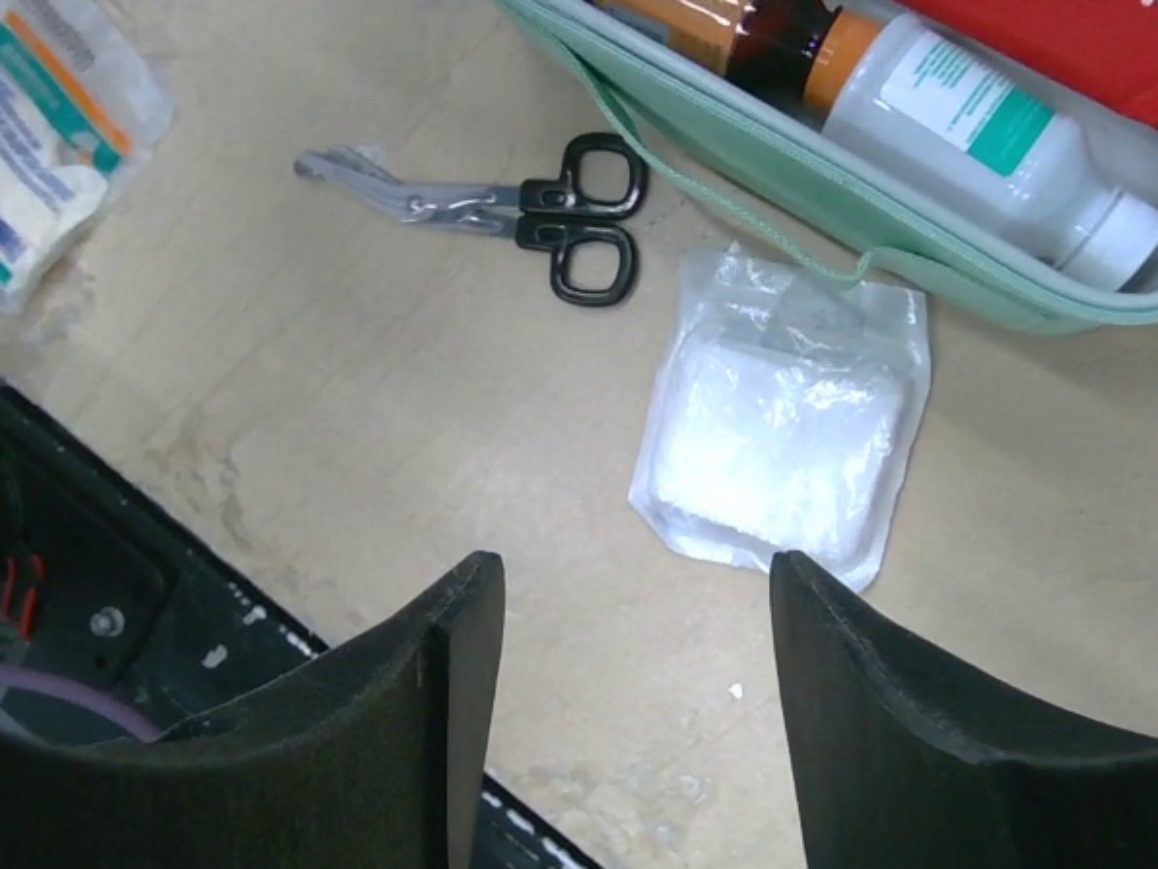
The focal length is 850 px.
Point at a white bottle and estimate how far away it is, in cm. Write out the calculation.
Location: (929, 117)
Opposite edges: (822, 48), (1157, 245)
Size in pixels = √((1157 - 822)² + (245 - 48)²) = 389 px
Actual size ≈ 11.2 cm
Distance from the camera = focal length · actual size / size in pixels = 850 · 11.2 / 389 = 24.5 cm
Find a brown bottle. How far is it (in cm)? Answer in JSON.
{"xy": [782, 47], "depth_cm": 25.3}
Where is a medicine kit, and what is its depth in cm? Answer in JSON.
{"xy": [1067, 292], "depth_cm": 20.9}
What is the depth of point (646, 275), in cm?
31.4
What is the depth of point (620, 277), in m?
0.312
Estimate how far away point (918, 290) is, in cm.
29.0
